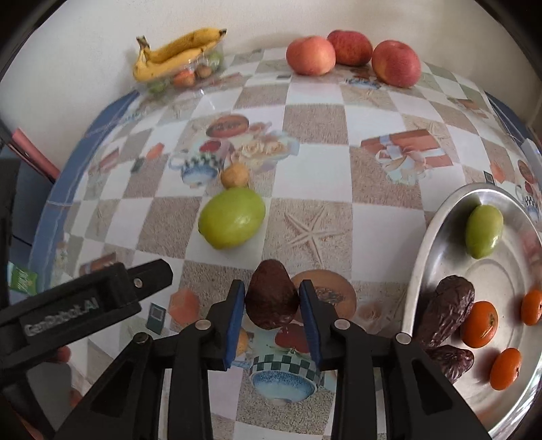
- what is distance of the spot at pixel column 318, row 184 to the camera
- It's roughly 163 mm from the lens.
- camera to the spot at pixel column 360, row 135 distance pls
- Its depth is about 171 mm.
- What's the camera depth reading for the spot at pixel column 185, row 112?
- Depth: 245 mm.
